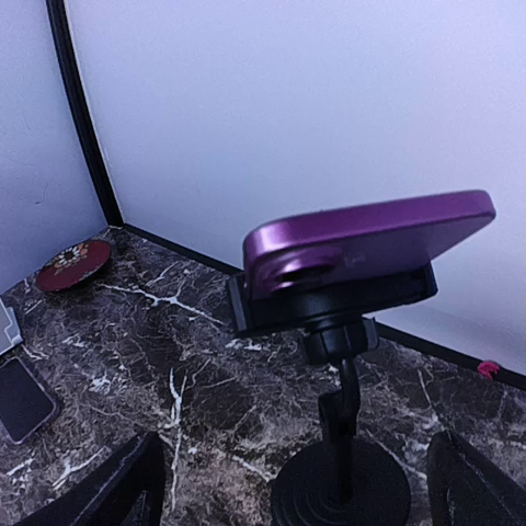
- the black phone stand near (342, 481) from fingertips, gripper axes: Right by 3.2 centimetres; down by 14.2 centimetres; forward by 7.7 centimetres
